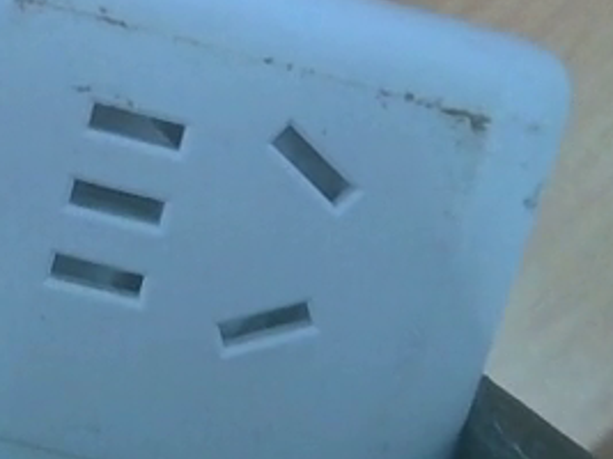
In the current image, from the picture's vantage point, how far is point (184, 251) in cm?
7.6

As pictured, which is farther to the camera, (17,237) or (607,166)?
(607,166)

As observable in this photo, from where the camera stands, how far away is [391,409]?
83mm

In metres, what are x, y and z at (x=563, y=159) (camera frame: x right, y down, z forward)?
(0.037, -0.011, 0.142)

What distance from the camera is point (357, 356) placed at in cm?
8.1

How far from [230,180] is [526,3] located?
0.075m

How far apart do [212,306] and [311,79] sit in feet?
0.068

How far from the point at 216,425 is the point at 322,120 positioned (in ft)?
0.091

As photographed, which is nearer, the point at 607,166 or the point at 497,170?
the point at 497,170

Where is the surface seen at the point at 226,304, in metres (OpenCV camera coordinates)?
(-0.007, 0.006, 0.078)

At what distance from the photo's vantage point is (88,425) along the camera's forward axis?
7.8 centimetres

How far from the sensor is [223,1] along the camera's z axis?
0.072 m

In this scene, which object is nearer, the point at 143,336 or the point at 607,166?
the point at 143,336

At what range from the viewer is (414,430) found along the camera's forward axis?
0.083 m

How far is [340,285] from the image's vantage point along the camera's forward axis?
0.079 meters

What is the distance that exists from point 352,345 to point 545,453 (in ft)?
0.054

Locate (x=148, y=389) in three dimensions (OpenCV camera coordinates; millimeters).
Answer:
(-14, 14, 78)

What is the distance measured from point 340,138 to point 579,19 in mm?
73

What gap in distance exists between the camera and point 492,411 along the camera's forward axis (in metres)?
0.085

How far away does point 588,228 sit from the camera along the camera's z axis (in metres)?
0.146

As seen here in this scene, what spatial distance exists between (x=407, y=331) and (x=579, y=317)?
3.07 inches
